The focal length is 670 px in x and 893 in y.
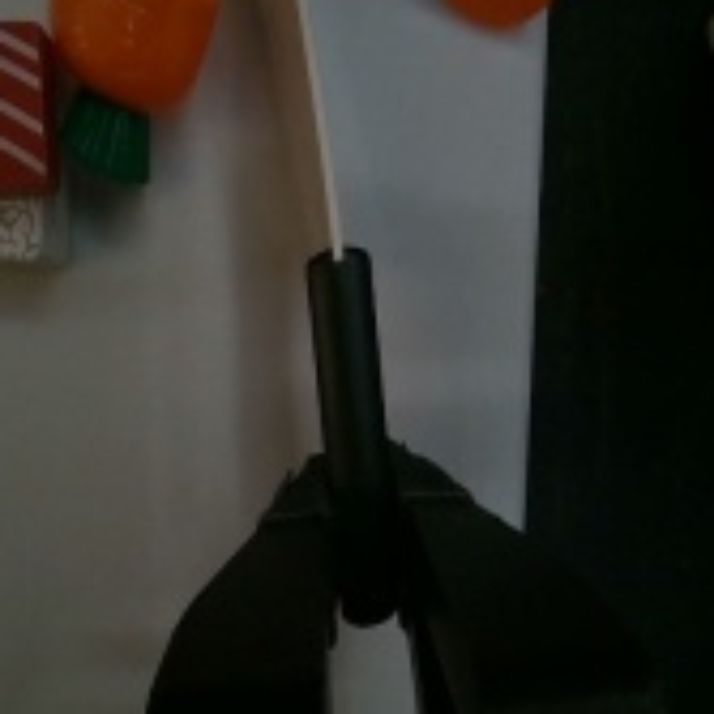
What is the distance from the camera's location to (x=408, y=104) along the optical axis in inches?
7.31

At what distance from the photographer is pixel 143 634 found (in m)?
0.18

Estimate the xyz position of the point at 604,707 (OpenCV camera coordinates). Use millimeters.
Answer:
(27, 28, 71)

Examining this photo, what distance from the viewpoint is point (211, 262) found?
0.18m

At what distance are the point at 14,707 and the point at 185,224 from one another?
108 mm

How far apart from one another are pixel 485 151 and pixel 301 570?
0.12m

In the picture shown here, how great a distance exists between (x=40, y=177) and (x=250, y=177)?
54 mm

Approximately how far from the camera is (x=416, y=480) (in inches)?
4.80

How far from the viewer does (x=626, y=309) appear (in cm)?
19.4

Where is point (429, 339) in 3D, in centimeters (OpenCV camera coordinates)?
(2.0, -0.3, 18.6)

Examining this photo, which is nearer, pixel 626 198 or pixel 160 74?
pixel 160 74

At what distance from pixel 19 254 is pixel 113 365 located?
1.26 inches

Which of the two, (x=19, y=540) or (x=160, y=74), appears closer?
(x=160, y=74)

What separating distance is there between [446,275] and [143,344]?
3.27 inches

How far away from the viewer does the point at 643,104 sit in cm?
19.4

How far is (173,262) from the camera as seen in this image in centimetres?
17.8

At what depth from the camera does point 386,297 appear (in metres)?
0.18

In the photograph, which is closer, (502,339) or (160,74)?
(160,74)

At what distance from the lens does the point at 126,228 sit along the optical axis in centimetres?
17.6

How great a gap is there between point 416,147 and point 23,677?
0.15m

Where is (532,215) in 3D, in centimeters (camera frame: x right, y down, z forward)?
(4.8, -2.9, 19.0)
